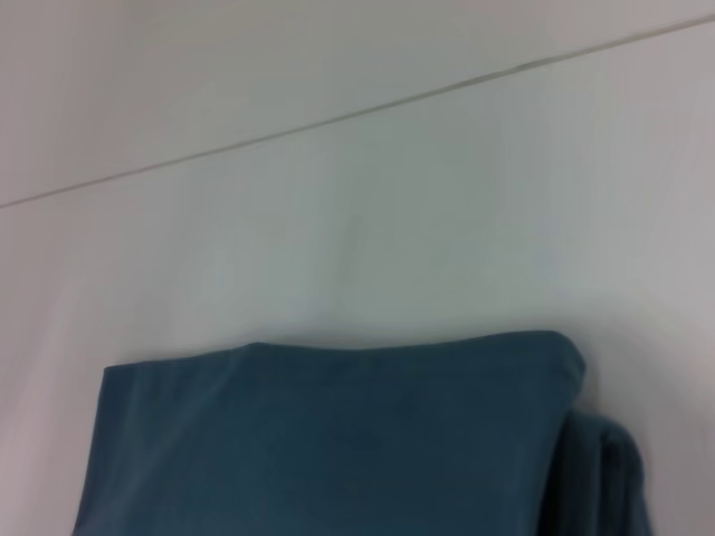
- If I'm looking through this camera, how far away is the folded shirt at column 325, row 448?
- The depth is 29.1 cm.
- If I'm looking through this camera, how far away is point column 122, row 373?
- The depth is 37.5 cm.
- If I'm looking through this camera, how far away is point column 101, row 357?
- The depth is 40.7 cm.
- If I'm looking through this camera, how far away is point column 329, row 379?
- The depth is 30.4 cm.
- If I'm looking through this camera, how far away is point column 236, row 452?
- The depth is 31.4 cm.
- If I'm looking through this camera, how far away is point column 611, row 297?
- The depth is 25.4 cm.
